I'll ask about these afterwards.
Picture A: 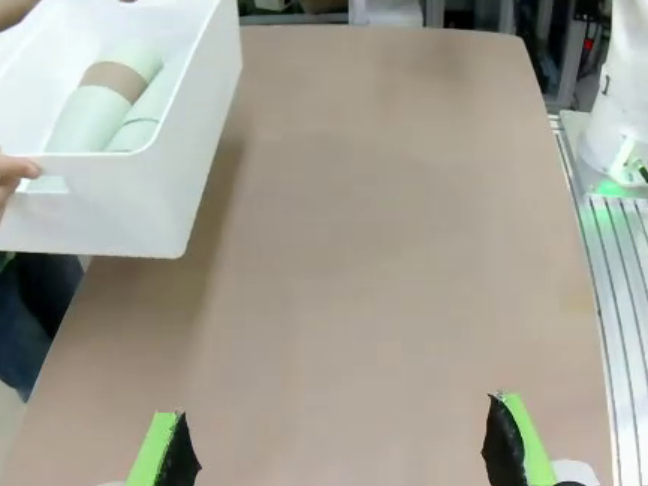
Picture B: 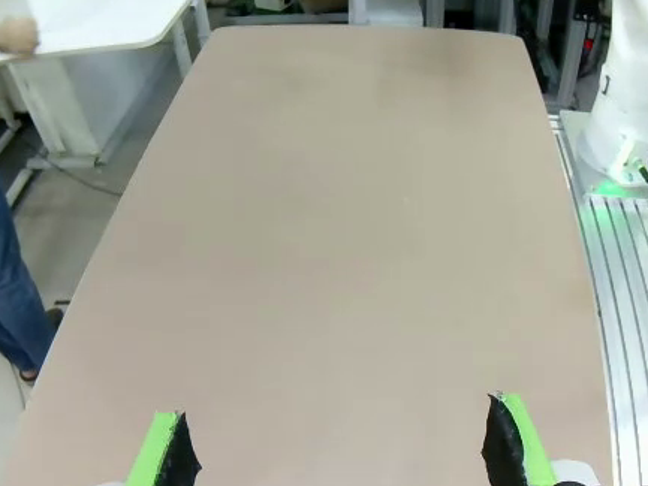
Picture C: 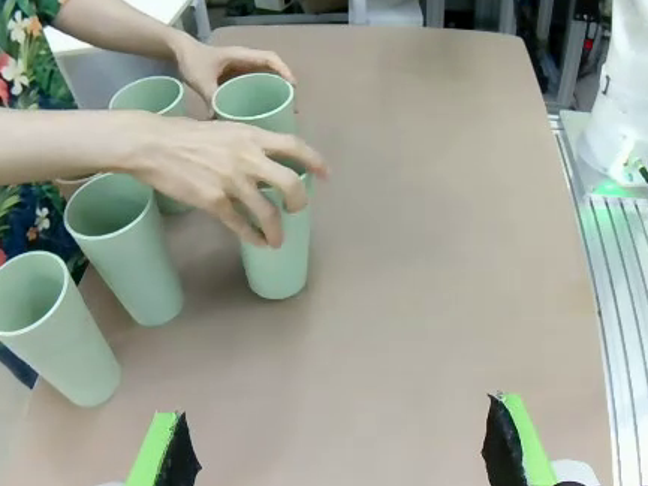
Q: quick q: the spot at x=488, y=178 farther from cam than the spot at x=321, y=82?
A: No.
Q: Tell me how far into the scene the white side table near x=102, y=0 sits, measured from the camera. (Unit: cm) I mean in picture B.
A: 127.0 cm.
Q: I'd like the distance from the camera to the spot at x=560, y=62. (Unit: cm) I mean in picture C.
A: 233.5 cm.
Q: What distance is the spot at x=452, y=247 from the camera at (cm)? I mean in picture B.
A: 62.7 cm.
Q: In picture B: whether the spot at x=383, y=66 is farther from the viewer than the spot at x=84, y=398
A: Yes.
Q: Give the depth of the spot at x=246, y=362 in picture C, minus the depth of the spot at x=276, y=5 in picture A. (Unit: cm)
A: -192.6 cm.
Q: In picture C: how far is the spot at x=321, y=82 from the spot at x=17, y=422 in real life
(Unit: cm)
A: 139.2 cm.
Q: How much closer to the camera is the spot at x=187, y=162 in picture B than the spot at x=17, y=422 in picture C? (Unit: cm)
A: 69.2 cm.
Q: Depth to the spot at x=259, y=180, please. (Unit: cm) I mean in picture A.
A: 72.0 cm.
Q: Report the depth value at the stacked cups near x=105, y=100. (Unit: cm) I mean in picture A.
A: 53.2 cm.
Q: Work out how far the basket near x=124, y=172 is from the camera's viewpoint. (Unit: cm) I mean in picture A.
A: 40.3 cm.
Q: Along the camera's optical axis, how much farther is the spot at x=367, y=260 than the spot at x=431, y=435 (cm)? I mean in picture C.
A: 14.1 cm.
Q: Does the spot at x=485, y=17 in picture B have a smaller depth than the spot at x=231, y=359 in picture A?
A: No.
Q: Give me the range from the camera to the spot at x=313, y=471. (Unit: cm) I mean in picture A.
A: 46.2 cm.
